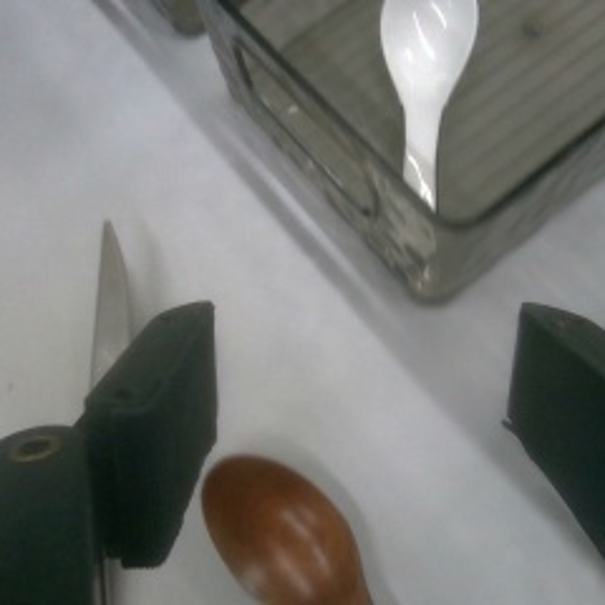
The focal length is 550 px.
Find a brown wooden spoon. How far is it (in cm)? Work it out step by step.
Location: (281, 533)
Opposite edges: (210, 530), (349, 530)
Span in pixels = 349 - 210 = 139 px
True span ≈ 4.8 cm
Depth = focal length × true span / span in pixels = 550 × 4.8 / 139 = 19.0 cm
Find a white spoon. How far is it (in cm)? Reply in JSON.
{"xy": [427, 26], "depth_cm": 24.0}
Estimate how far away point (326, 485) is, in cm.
20.7
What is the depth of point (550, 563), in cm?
19.1
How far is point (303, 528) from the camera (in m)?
0.185
